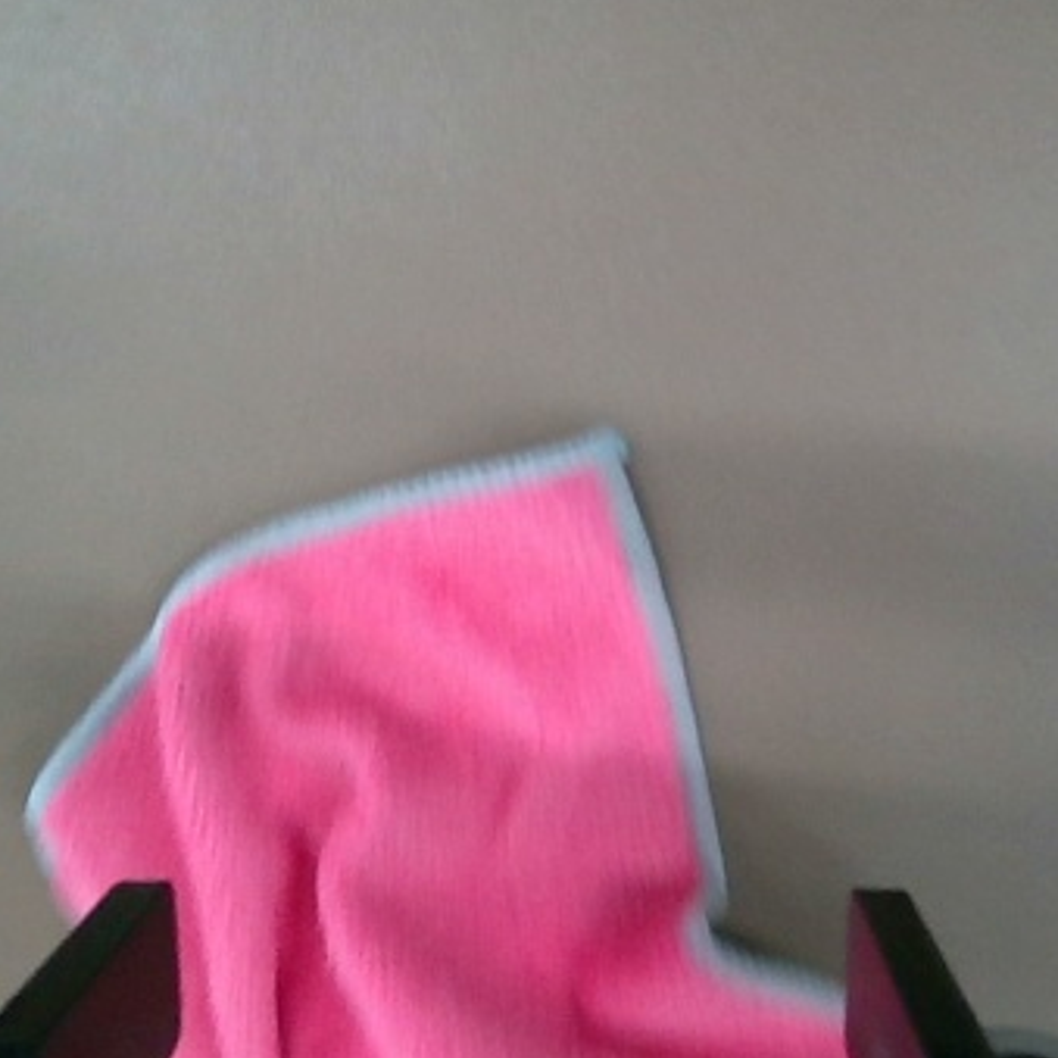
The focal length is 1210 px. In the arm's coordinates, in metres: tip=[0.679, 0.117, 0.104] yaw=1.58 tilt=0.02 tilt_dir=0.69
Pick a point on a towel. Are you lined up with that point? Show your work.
Towel: pixel (397, 744)
Spot straight below the gripper: (542, 695)
Offset right in the picture ≈ -0.031 m
Offset up in the picture ≈ -0.010 m
Picture right, in the arm's axes = (cos(yaw), sin(yaw)) = (cos(1.58), sin(1.58)) = (-0.009, 1.000)
Picture up, in the arm's axes = (-sin(yaw), cos(yaw)) = (-1.000, -0.009)
Move = offset right · picture right + offset up · picture up = -0.031 · (-0.009, 1.000) + (-0.010) · (-1.000, -0.009) = (0.010, -0.031) m
New position = tip + move = (0.679, 0.117) + (0.010, -0.031) = (0.689, 0.086) m
Length of the move = √(0.010² + (-0.031)²) = 0.033 m
Lined up (within 0.02 m)? 0.033 ≥ 0.02, so no
